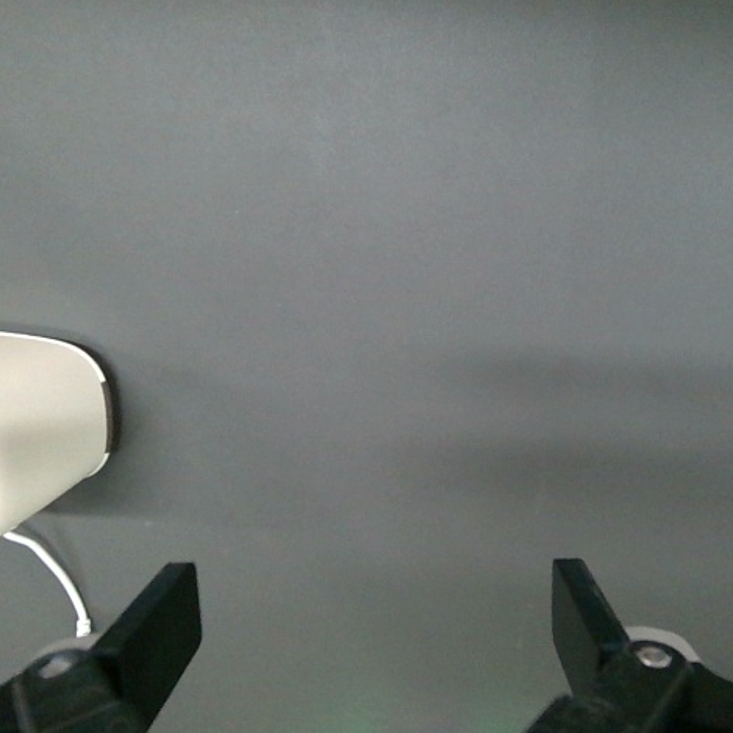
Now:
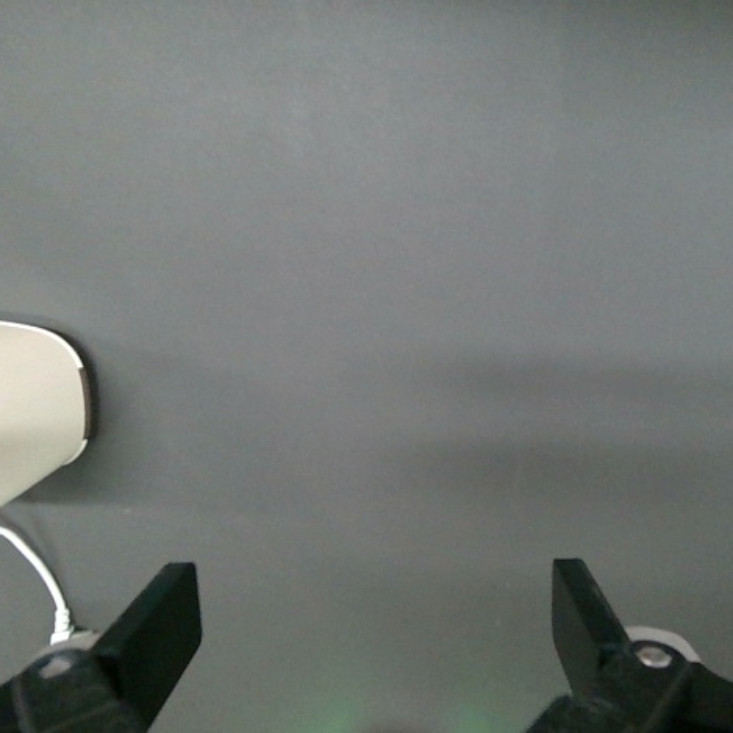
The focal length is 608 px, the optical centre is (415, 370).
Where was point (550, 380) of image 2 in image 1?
[576, 399]
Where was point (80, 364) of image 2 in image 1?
[103, 378]
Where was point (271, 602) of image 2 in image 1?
[289, 617]
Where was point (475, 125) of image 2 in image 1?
[501, 140]
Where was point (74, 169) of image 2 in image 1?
[99, 184]
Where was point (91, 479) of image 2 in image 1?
[113, 491]
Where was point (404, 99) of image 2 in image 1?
[428, 113]
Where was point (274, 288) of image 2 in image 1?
[295, 303]
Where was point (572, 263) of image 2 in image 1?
[599, 279]
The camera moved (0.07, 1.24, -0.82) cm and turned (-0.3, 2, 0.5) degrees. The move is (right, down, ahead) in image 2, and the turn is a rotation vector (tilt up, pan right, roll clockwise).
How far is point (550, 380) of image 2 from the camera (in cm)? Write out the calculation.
Match in image 1: (576, 399)
Lens distortion: small
Corrected for the turn = (576, 399) rotated by (0.3, -2, -0.5) degrees = (554, 394)
Parallax in y = 394 − 380 = 14 px
Pixels from centre = 394 − 370 = 24 px
Depth = (focal length × move down − pixels from centre × move ahead) / parallax = (608 × 1.24 − 24 × (-0.82)) / 14 = (753.92 − (-19.68)) / 14 = 773.6 / 14 = 55.3 cm
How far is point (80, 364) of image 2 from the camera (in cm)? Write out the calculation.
Match in image 1: (103, 378)
Lens distortion: small
Corrected for the turn = (103, 378) rotated by (0.3, -2, -0.5) degrees = (76, 378)
Parallax in y = 378 − 364 = 14 px
Pixels from centre = 378 − 370 = 8 px
Depth = (focal length × move down − pixels from centre × move ahead) / parallax = (608 × 1.24 − 8 × (-0.82)) / 14 = (753.92 − (-6.56)) / 14 = 760.48 / 14 = 54.3 cm
